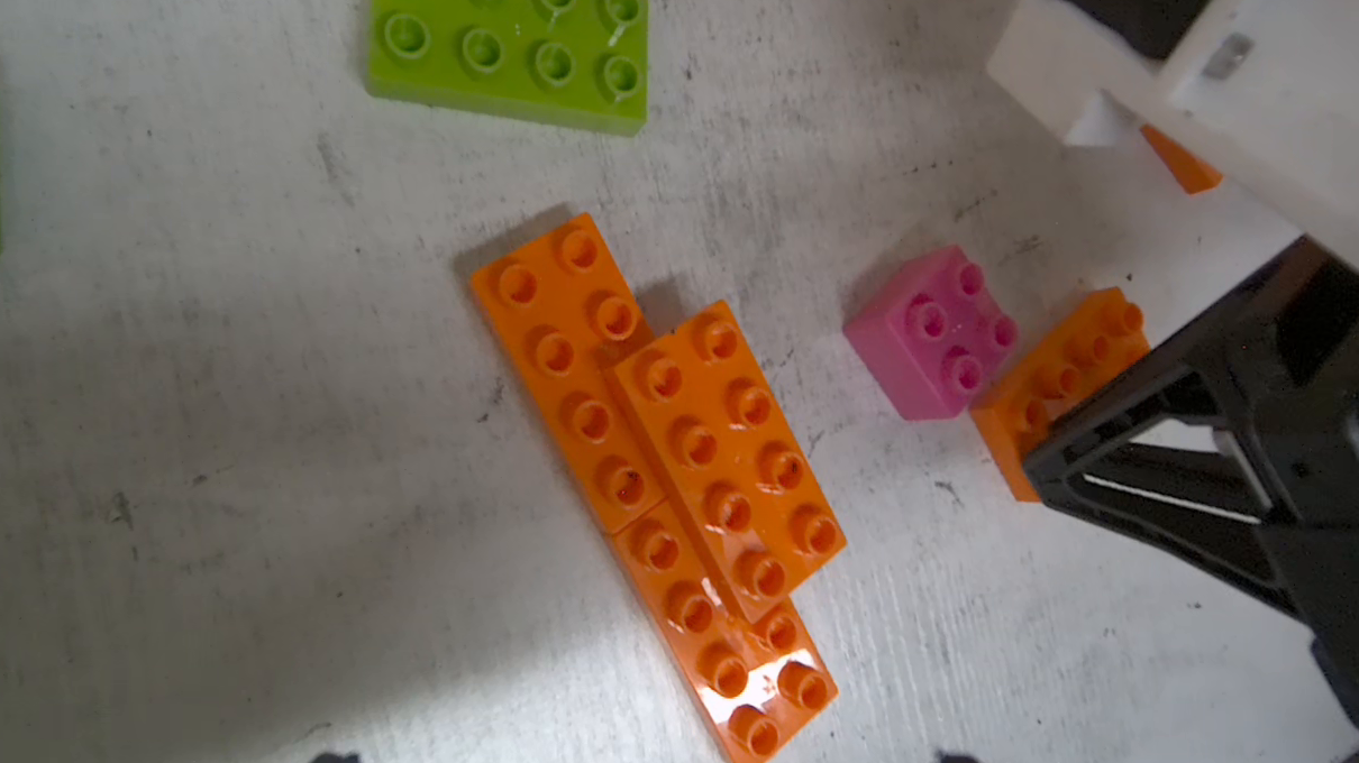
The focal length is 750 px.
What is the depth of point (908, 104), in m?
0.217
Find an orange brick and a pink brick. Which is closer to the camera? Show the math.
Orange brick: at (1095, 340), depth: about 22.0 cm
Pink brick: at (931, 336), depth: about 18.6 cm
Compare the depths: 18.6 < 22.0
Closer to the camera: pink brick
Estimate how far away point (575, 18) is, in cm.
17.4
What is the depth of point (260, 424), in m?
0.154
